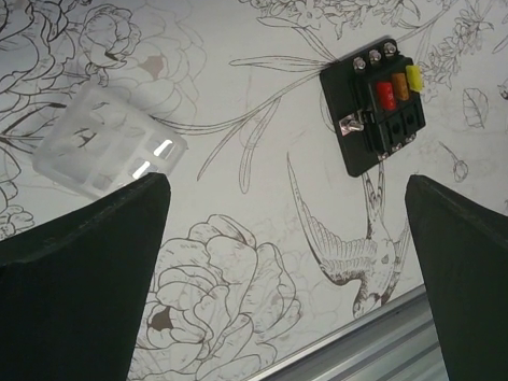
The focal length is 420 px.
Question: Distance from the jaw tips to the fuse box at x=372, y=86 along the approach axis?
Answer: 12.6 cm

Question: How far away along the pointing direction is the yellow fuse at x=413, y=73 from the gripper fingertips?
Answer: 13.9 cm

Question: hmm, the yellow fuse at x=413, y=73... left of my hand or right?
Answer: Right

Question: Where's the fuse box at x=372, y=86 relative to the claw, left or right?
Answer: Right

